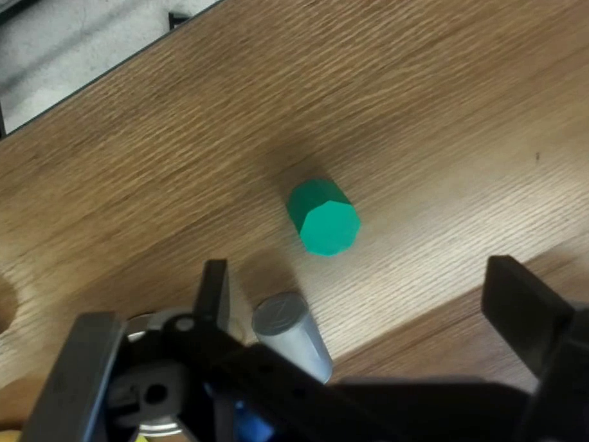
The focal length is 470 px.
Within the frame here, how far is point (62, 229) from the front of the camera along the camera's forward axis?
30.0 centimetres

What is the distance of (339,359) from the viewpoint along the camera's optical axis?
39.8 cm

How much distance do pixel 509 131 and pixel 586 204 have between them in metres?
0.10

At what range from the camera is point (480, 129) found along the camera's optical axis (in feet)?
1.08

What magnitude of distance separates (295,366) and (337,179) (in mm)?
241

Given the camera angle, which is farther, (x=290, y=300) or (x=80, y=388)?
(x=290, y=300)

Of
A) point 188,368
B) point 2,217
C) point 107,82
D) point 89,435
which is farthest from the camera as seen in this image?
point 2,217

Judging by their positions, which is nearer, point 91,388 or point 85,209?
point 91,388

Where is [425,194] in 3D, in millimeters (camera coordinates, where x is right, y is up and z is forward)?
(94, 19, 343)

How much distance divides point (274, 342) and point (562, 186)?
0.24m

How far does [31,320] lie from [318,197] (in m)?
0.22

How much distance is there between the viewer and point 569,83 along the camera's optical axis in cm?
32.7

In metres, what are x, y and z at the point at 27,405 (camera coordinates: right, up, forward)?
(-0.206, -0.142, 0.356)

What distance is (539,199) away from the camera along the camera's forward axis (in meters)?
0.36

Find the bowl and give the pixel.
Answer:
(162, 430)

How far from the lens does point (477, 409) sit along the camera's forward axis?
9.0 cm

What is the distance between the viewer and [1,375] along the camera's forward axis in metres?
0.34

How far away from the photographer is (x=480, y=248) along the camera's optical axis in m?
0.37
